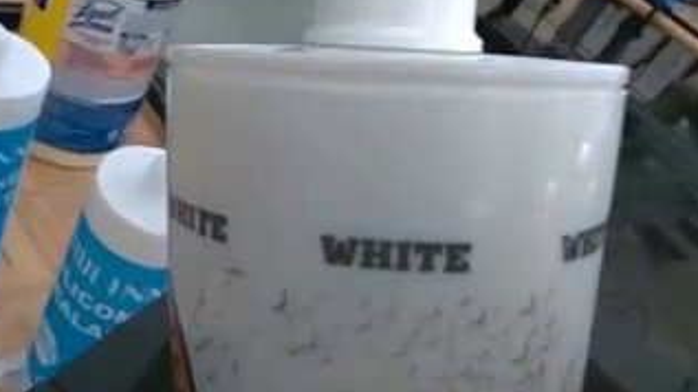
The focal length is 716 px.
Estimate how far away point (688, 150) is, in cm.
241.6
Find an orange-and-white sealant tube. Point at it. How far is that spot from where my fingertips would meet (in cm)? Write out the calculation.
Where the fingertips would meet: at (347, 315), depth ~ 10.9 cm
Orange-and-white sealant tube: at (393, 373), depth ~ 6.6 cm
Ahead = object depth - fingertip depth = 6.6 - 10.9 = -4.3 cm
Right of the fingertips ~ 0.0 cm
Down from the fingertips ~ -0.2 cm
Straight-line distance = sqrt(ahead**2 + right**2 + down**2) = sqrt((-4.3)**2 + 0.0**2 + (-0.2)**2) = 4.3 cm
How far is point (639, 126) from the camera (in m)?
2.490
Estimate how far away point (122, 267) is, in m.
0.252
